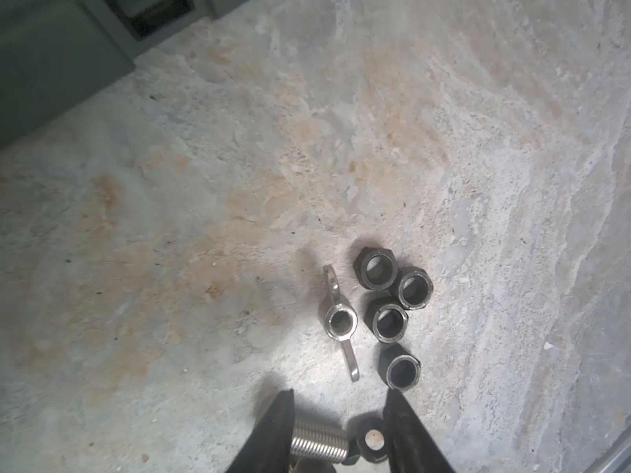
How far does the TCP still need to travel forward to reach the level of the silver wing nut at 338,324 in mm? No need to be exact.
50 millimetres
